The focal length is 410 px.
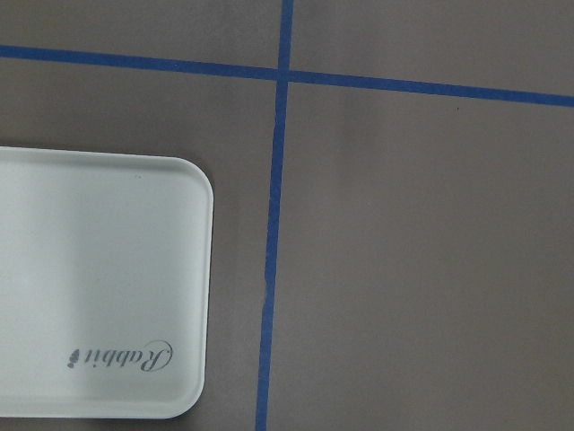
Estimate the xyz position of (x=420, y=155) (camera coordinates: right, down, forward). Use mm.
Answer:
(123, -54, 383)

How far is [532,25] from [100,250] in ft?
1.458

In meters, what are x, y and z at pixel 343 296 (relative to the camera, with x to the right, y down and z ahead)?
(0.051, 0.076, 0.382)

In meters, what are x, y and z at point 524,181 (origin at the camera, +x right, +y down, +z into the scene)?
(0.226, -0.031, 0.393)

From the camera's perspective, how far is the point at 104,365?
0.360 metres

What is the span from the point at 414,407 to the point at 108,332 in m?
0.290

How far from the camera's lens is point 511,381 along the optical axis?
1.317 ft

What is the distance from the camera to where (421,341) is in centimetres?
39.1

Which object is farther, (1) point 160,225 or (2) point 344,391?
(2) point 344,391

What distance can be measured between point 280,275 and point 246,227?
0.053 m

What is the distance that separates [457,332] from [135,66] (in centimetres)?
38.0

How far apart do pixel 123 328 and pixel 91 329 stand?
2.7 cm

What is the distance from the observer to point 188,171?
0.358 m

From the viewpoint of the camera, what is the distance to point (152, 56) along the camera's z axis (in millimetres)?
356

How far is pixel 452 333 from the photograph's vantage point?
0.393 metres

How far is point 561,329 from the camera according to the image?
1.326 ft

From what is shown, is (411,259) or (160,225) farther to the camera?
(411,259)

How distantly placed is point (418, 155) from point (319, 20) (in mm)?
151

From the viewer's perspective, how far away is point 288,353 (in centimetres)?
37.9

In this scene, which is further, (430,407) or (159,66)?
(430,407)

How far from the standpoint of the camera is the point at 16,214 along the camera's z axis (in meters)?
0.347
